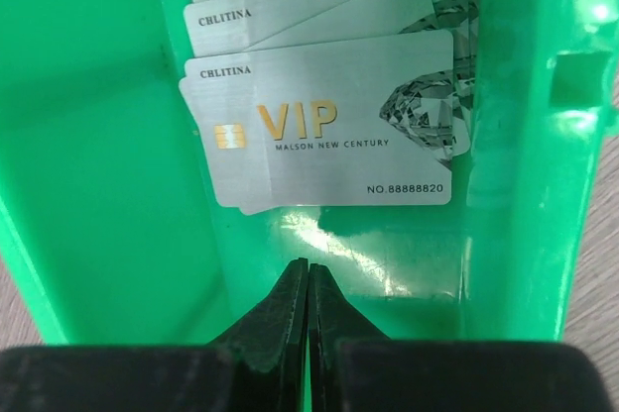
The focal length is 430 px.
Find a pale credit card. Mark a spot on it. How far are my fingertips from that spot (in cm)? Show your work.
Where the fingertips would meet: at (306, 274), depth ≈ 14.9 cm
Pale credit card: at (325, 129), depth ≈ 14.3 cm
Forward = object depth - fingertip depth = 14.3 - 14.9 = -0.6 cm
Right of the fingertips ≈ 0.7 cm
Down from the fingertips ≈ -4.9 cm
Straight-line distance = sqrt(forward^2 + right^2 + down^2) = sqrt((-0.6)^2 + 0.7^2 + (-4.9)^2) = 5.0 cm
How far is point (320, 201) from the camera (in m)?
0.157
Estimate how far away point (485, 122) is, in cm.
12.3
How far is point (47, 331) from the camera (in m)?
0.107
